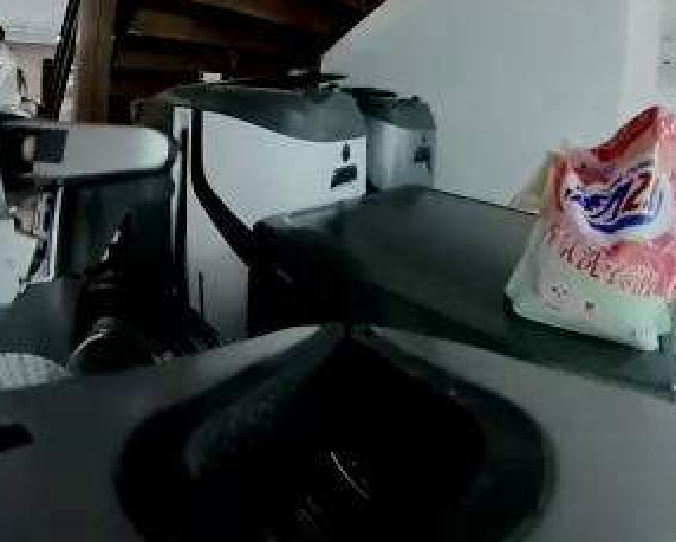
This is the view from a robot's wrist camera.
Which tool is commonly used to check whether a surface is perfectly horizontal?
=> A spirit level.
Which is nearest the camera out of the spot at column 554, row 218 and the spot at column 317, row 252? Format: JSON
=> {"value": "spot at column 554, row 218"}
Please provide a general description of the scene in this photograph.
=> The photograph shows an indoor area with a dark, flat surface on which a red and pale green package stands at the right. Behind it are grey and white machine-like units with dark tops, set against a pale wall and beneath brown wooden stairs. A large dark grey object with a black recess fills the foreground.
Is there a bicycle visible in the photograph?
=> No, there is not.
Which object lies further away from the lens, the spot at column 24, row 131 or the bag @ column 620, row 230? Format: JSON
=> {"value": "bag @ column 620, row 230"}
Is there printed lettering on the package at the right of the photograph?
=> Yes, there is.
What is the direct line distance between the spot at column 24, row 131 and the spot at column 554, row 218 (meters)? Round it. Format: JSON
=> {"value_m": 0.45}
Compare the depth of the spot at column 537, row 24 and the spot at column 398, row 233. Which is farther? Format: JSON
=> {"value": "spot at column 537, row 24"}
